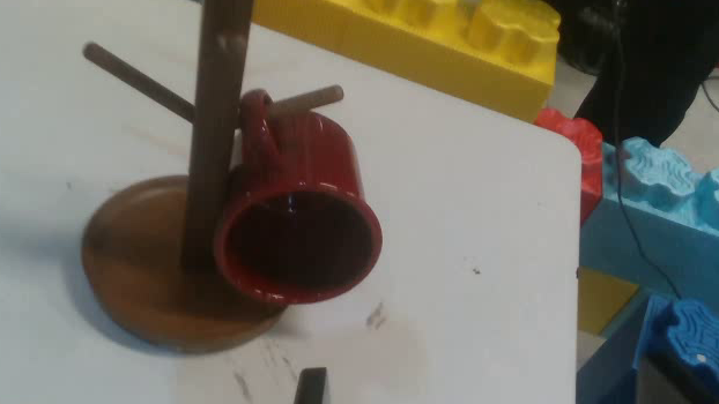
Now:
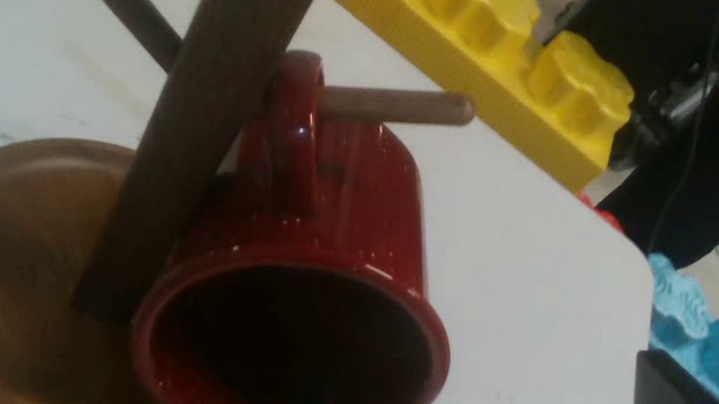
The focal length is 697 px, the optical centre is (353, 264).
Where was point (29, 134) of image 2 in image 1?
[124, 185]
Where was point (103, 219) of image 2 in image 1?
[182, 218]
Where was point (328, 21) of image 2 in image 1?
[287, 51]
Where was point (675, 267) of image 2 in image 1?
[654, 144]
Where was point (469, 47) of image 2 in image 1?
[413, 26]
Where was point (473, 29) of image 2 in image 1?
[411, 11]
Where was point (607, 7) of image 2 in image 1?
out of view
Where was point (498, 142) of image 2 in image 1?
[434, 95]
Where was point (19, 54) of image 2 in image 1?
[102, 141]
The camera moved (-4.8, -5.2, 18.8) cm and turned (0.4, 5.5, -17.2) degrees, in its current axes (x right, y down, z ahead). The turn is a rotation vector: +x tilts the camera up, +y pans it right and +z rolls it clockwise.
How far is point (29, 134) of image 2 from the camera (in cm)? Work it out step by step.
Same point in image 1: (124, 185)
Lens distortion: small
Corrected for the turn = (124, 185) rotated by (-0.4, -5.5, 17.2) degrees = (83, 111)
Disparity in x = 83 - 29 = 54 px
Pixels from centre = 83 - 353 = -270 px
Depth = (focal length · move right - pixels from centre · move ahead) / disparity = (697 · (-4.8) - (-270) · 18.8) / 54 = (-3345.6 - (-5076)) / 54 = 1730.4 / 54 = 32.0 cm
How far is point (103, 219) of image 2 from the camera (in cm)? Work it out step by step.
Same point in image 1: (182, 218)
Lens distortion: small
Corrected for the turn = (182, 218) rotated by (-0.4, -5.5, 17.2) degrees = (132, 162)
Disparity in y = 162 - 219 = -57 px
Pixels from centre = 162 - 264 = -102 px
Depth = (focal length · move down - pixels from centre · move ahead) / disparity = (697 · (-5.2) - (-102) · 18.8) / (-57) = (-3624.4 - (-1917.6)) / (-57) = -1706.8 / (-57) = 29.9 cm
